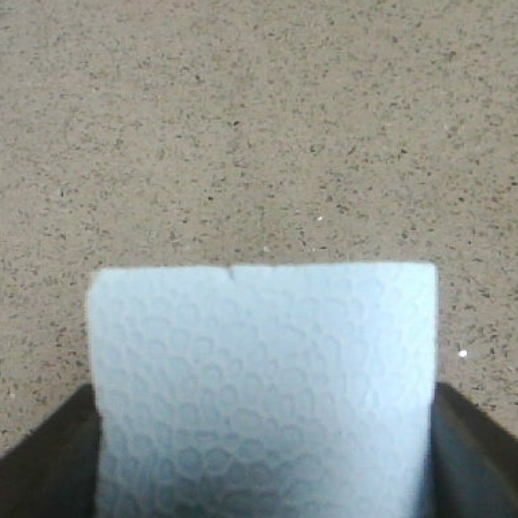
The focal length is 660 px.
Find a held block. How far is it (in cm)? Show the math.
Location: (260, 427)
Edges: (100, 445), (429, 445)
Span in pixels = 429 - 100 = 329 px
Physical span ≈ 5.1 cm
Depth = focal length × physical span / span in pixels = 660 × 5.1 / 329 = 10.2 cm
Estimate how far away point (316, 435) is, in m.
0.099
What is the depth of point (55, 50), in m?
0.349
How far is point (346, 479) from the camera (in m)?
0.098
